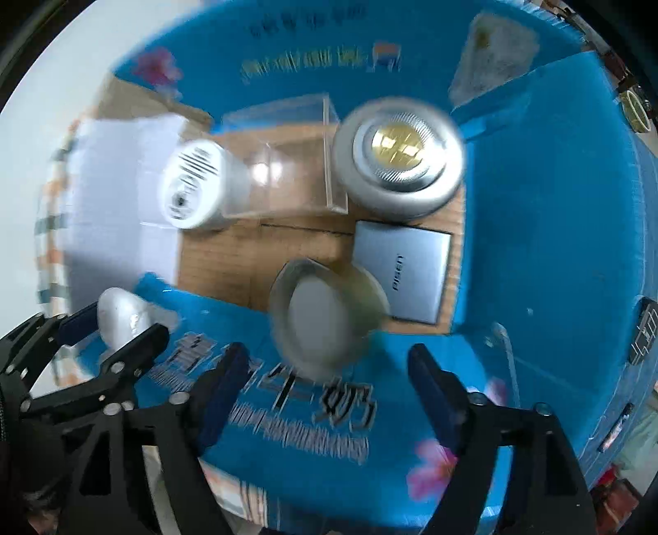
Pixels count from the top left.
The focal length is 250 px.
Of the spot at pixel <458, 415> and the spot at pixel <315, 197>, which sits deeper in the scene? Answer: the spot at pixel <315, 197>
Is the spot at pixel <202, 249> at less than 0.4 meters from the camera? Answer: yes
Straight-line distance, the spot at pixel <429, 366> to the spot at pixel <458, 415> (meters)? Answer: about 0.029 meters
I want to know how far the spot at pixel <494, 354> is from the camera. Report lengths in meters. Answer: about 0.142 meters
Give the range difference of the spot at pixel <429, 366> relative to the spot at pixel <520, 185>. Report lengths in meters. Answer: about -0.027 meters
